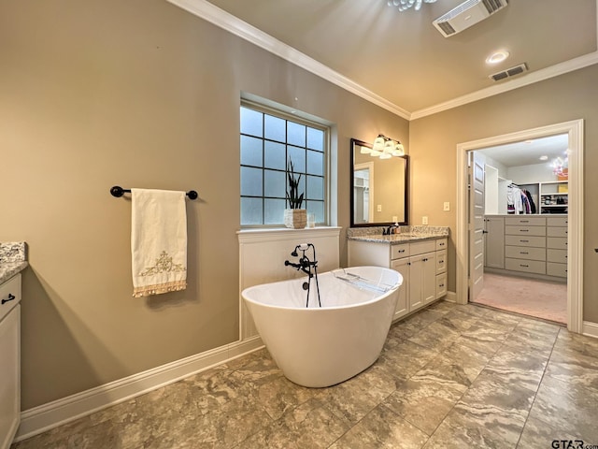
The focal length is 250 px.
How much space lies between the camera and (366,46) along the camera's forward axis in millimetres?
2229

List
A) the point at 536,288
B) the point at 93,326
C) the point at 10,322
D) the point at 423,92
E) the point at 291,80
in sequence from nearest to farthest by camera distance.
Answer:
the point at 10,322 < the point at 93,326 < the point at 291,80 < the point at 423,92 < the point at 536,288

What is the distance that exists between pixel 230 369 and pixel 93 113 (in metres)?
1.91

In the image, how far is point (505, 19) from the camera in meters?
1.89

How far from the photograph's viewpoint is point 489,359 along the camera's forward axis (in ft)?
6.53

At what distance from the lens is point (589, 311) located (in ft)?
7.85

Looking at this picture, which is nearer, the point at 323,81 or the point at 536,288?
the point at 323,81

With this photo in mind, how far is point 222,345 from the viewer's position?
1980mm

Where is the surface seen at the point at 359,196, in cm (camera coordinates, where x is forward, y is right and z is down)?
(303, 72, -33)

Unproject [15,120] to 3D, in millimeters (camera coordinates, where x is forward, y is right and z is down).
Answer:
(1303, -1462, -537)

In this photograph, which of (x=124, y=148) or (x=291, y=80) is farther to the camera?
(x=291, y=80)

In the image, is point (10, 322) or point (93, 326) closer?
point (10, 322)

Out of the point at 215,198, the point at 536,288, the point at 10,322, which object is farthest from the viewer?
the point at 536,288

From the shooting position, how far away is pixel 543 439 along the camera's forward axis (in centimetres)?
127

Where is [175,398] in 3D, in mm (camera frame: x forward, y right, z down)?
(1588, -778, 1095)

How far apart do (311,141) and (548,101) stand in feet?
8.04

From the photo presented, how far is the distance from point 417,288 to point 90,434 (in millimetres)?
2893

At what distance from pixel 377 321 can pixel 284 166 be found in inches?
64.7

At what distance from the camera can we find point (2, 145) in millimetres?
1279

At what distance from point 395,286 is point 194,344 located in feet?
5.05

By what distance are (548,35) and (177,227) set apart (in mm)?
3276

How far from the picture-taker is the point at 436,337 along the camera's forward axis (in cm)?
236

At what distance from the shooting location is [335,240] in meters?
2.73
